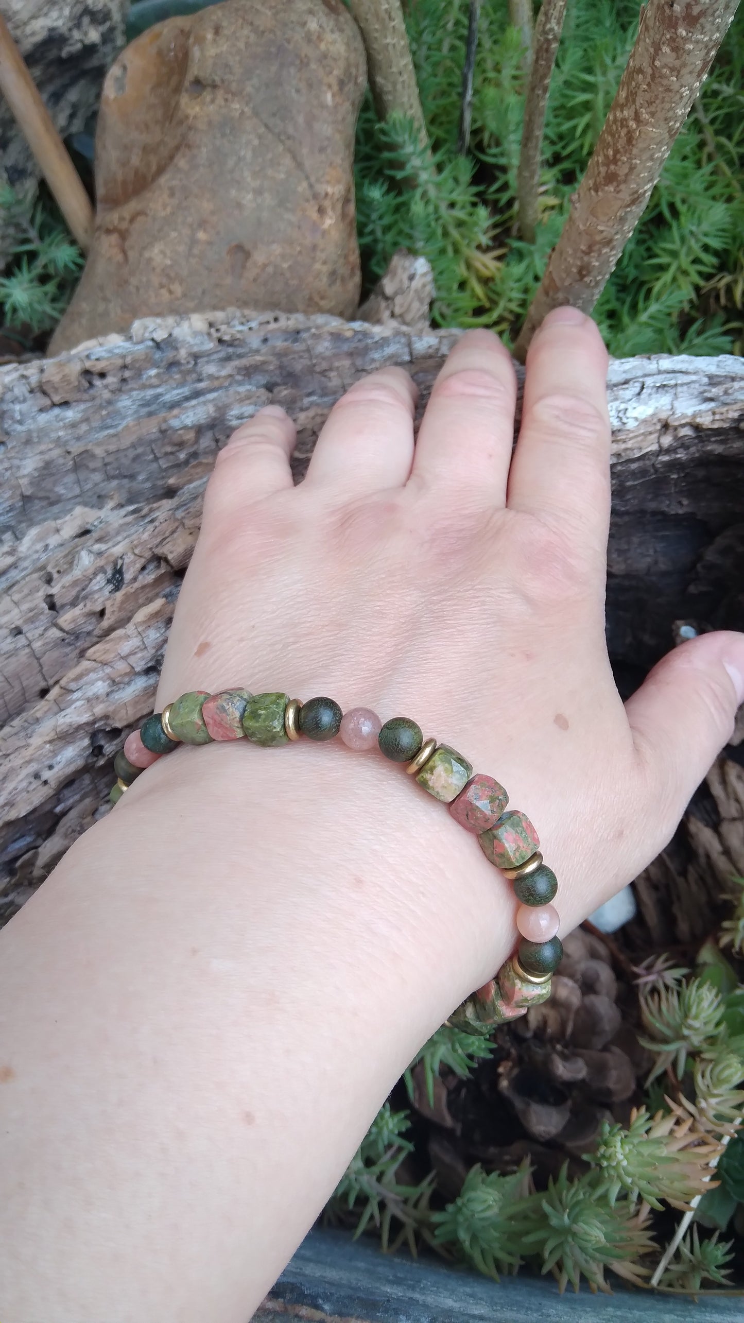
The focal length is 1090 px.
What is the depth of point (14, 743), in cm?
18.2
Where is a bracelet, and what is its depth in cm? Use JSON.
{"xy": [428, 773], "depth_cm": 15.1}
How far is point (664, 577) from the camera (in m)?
0.224
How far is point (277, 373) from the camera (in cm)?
20.9
